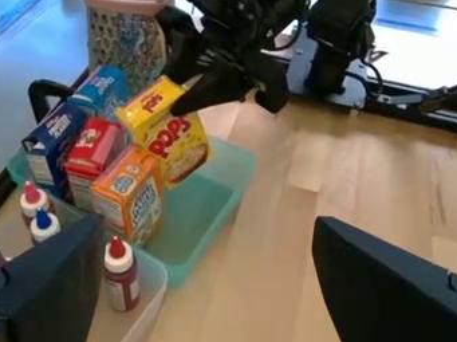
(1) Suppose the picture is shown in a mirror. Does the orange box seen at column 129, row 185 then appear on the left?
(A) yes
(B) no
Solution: (B)
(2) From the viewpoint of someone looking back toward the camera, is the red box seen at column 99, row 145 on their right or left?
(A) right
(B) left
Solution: (A)
